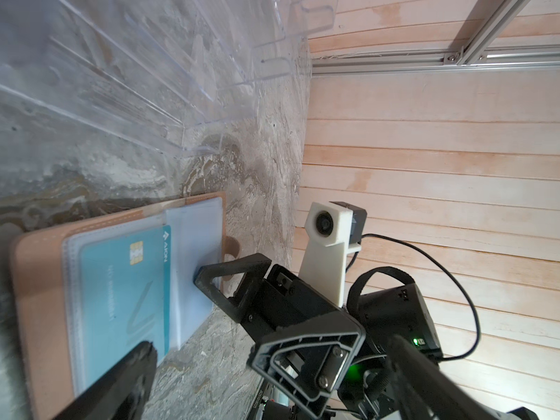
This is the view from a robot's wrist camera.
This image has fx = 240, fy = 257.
- far object the spot at pixel (144, 323) vs the spot at pixel (456, 165): the spot at pixel (456, 165)
- far object the spot at pixel (491, 338) vs the spot at pixel (153, 375): the spot at pixel (491, 338)
- far object the spot at pixel (268, 316) vs the spot at pixel (171, 179): the spot at pixel (268, 316)
- the spot at pixel (187, 180) range from camera: 6.8 inches
- 3D distance between the spot at pixel (268, 316) and the spot at pixel (456, 165): 26.3 inches
